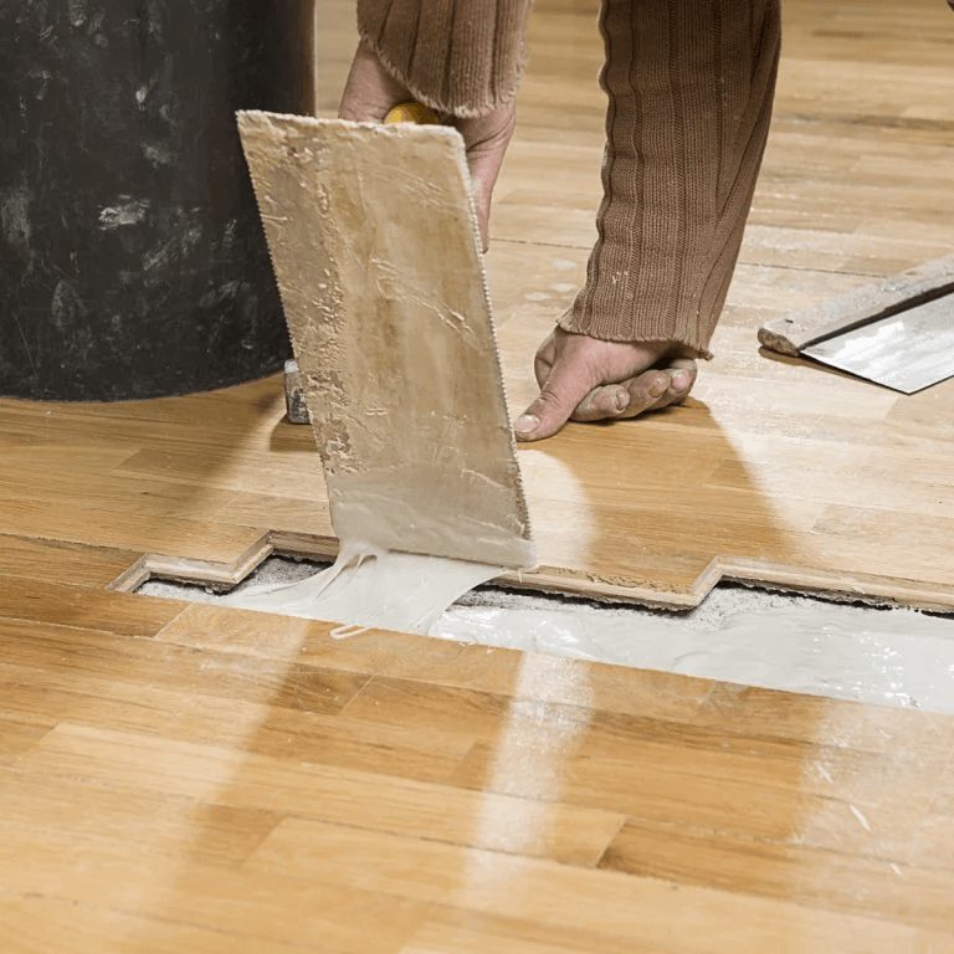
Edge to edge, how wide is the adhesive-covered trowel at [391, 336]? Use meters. 0.119 meters
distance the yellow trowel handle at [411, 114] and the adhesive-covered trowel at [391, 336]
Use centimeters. 24.8 centimeters
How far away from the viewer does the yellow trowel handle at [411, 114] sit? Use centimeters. 160.5 centimeters
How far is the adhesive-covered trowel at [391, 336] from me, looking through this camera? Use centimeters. 141.8 centimeters
